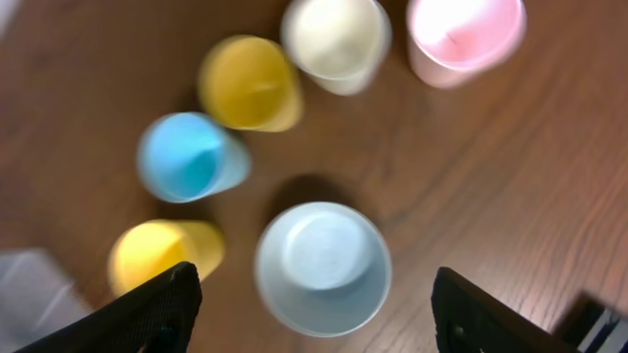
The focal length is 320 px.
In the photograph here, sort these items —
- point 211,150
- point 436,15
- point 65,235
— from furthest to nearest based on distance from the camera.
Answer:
point 65,235 → point 211,150 → point 436,15

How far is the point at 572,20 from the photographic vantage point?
296mm

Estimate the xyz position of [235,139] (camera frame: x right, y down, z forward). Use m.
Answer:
(-0.086, -0.041, 0.347)

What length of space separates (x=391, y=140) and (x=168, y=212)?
25.8cm

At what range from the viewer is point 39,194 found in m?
0.39

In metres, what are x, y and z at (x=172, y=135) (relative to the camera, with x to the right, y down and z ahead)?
(-0.127, -0.037, 0.284)

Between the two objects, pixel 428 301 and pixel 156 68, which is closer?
pixel 428 301

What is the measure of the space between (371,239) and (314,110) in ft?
0.47

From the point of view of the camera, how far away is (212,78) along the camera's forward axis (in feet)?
0.88

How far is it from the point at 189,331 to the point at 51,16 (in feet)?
1.61

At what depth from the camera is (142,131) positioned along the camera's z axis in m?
0.37

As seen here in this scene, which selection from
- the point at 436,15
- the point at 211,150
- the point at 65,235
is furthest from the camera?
the point at 65,235

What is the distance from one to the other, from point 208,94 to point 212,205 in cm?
13.1

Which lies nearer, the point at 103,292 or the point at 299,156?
the point at 299,156

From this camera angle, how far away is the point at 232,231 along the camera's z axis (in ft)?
1.13

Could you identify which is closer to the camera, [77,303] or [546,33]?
[546,33]

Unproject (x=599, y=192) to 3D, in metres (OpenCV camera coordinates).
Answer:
(0.259, 0.014, 0.289)

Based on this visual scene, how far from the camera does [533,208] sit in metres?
0.30

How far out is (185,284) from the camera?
0.283ft

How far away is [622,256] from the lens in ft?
0.94

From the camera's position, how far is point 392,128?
0.32 metres

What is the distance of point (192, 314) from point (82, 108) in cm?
40.2

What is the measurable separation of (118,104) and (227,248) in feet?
0.71
